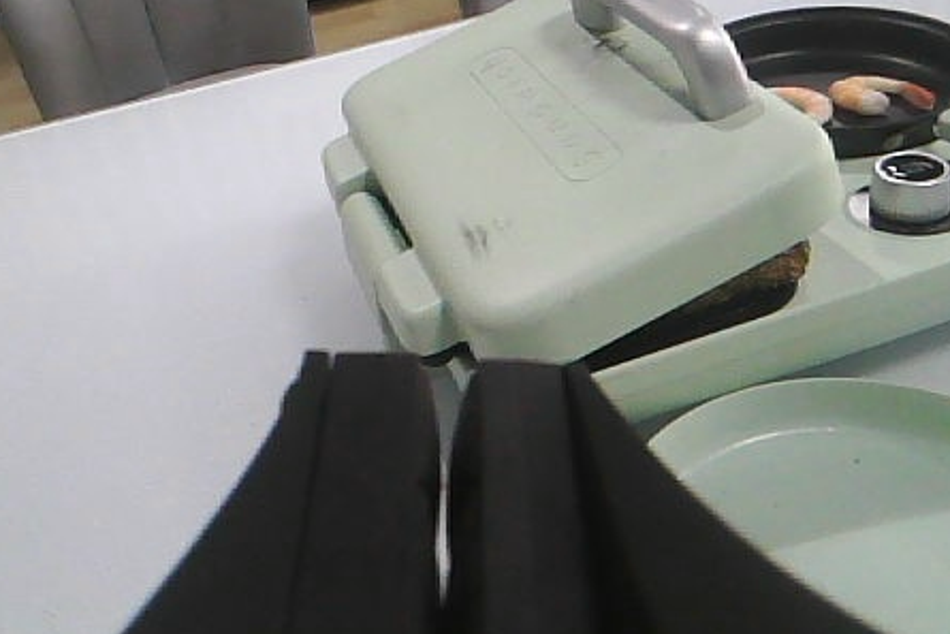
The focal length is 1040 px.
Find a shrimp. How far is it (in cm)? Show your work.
Position in the image: (863, 94)
Edges: (831, 94), (933, 94)
Apparent size = 933 - 831 = 102 px
True size: about 5.3 cm
Distance = focal length * true size / apparent size = 1040 * 5.3 / 102 = 54.0 cm
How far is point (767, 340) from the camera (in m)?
0.429
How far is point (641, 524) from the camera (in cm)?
8.1
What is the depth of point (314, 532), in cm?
8.3
